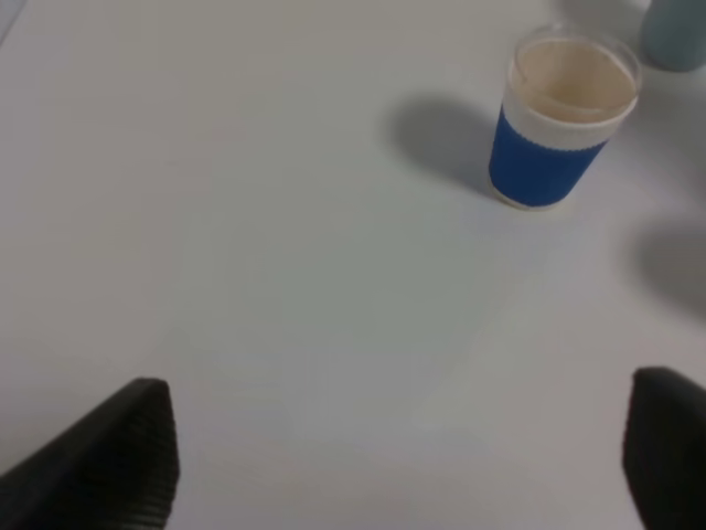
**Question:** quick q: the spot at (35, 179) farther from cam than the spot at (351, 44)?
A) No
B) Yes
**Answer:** A) No

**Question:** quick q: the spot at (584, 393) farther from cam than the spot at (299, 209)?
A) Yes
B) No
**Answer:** B) No

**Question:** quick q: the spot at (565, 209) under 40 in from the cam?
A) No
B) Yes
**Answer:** B) Yes

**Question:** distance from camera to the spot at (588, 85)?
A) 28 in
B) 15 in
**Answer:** B) 15 in

